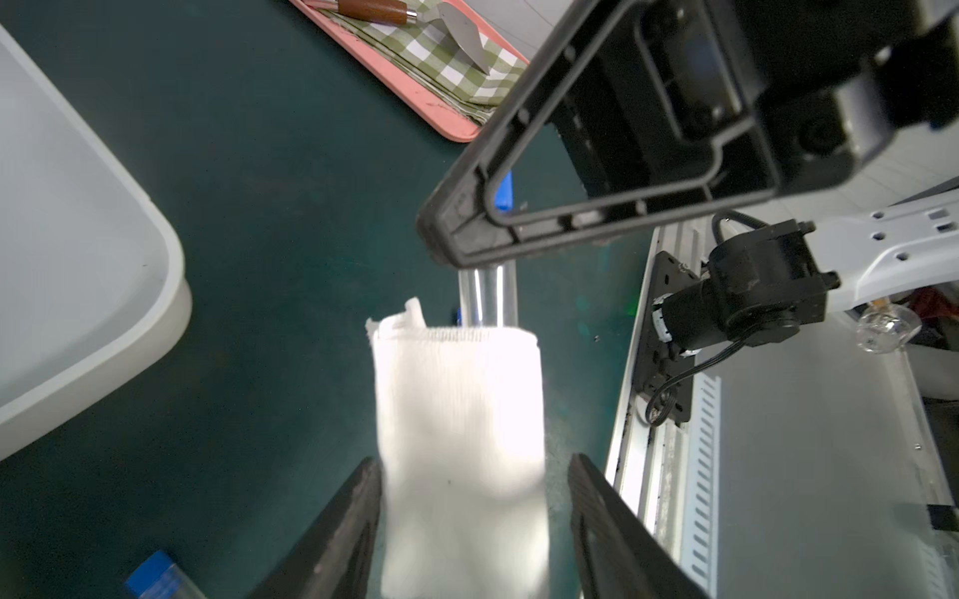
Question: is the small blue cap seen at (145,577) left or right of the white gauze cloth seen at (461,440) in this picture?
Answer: left

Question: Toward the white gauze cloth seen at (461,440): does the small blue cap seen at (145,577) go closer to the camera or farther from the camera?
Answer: closer

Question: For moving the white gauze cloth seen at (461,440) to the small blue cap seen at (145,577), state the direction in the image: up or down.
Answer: down

